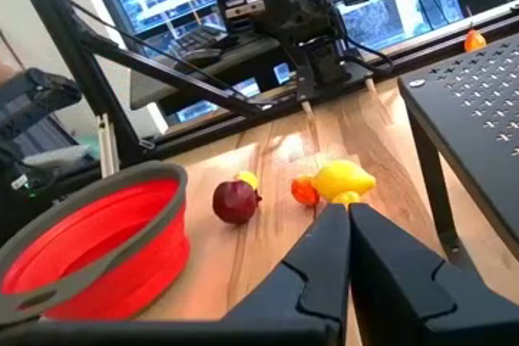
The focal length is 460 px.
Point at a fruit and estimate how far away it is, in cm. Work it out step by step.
Position in the image: (237, 198)
Edge pixels: (218, 185), (250, 217)
Size in the image = √((250 - 218)² + (217 - 185)²) = 45 px
Real size ≈ 4.7 cm
Distance = focal length · real size / size in the image = 460 · 4.7 / 45 = 48.0 cm
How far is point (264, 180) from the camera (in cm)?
57.0
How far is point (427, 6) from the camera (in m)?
3.506
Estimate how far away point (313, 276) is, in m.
0.069
